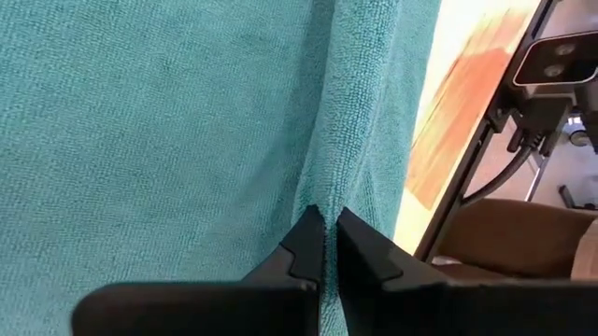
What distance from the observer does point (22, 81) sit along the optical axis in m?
0.090

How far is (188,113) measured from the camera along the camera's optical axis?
0.381 feet

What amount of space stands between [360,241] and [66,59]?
0.106 meters

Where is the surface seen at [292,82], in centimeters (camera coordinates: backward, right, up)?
(-13.4, -0.4, 3.9)

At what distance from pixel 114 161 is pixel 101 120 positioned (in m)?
0.014

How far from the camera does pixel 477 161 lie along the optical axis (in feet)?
0.725

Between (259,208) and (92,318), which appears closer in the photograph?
(92,318)

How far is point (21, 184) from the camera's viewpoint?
0.093 meters

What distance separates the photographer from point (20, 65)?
90mm

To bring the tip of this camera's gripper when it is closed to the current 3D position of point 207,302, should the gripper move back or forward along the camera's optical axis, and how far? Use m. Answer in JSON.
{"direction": "back", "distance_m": 0.074}

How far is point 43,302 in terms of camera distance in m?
0.099

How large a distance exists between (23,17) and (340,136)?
0.102 m

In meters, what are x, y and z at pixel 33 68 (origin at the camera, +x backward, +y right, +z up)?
(-0.091, -0.082, 0.031)

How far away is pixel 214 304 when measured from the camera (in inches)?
1.38

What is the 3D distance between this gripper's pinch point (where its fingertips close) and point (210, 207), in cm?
5.0

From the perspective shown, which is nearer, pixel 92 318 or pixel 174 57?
pixel 92 318

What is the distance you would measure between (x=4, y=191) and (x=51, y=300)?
39mm

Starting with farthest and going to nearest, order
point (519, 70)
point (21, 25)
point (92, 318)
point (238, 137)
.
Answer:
point (519, 70) → point (238, 137) → point (21, 25) → point (92, 318)

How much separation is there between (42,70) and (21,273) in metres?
0.065

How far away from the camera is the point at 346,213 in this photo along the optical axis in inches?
3.88

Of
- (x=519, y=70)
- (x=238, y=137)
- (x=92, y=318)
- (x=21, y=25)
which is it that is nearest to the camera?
(x=92, y=318)

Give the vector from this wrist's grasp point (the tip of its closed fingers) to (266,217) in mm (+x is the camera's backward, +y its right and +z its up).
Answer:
(-22, -25, -1)

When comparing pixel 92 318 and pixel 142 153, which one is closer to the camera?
pixel 92 318

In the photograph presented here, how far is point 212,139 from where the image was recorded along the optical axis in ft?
0.401

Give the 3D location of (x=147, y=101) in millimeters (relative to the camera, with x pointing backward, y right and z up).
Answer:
(-108, -56, 25)

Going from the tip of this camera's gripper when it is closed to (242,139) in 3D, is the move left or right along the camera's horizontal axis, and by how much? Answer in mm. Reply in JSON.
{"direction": "left", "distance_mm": 35}
